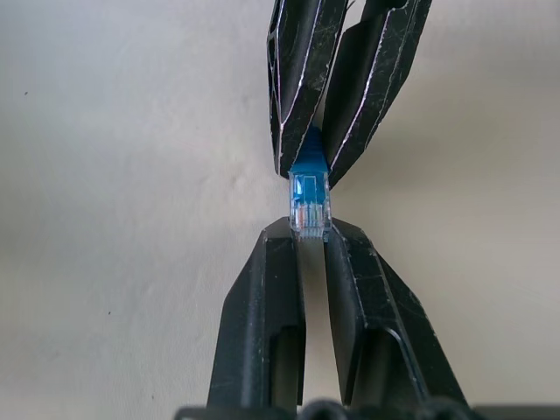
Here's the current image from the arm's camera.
Not the pixel distance, the real one: how far is the spot at x=321, y=175 from the spot at x=174, y=146, in inches?
2.0

For this image, is the spot at x=159, y=163 less than 5.9 in away from the camera?
yes

Estimate the distance from the camera to the spot at x=41, y=398. Answer in inches.
3.4

Along the viewing direction, how far away is the spot at x=382, y=76, in inches?
3.1

What depth does the camera see the spot at x=174, y=146 at, in inches?
4.5

